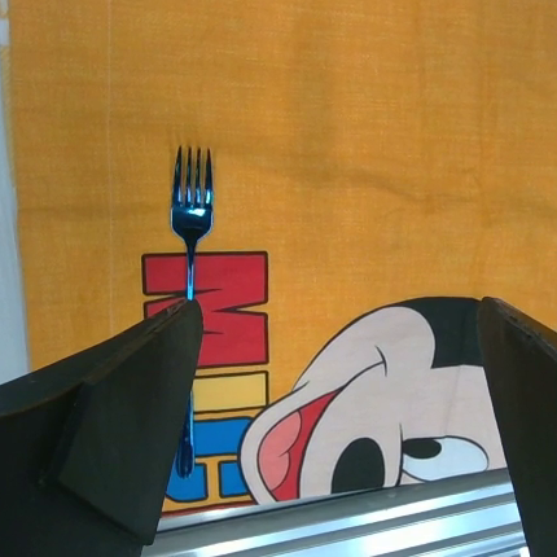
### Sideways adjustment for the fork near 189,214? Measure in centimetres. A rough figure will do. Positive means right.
-9

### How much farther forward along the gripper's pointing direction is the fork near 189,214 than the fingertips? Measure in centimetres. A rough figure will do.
13

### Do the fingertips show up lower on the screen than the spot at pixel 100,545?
no

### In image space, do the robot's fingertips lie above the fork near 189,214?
no

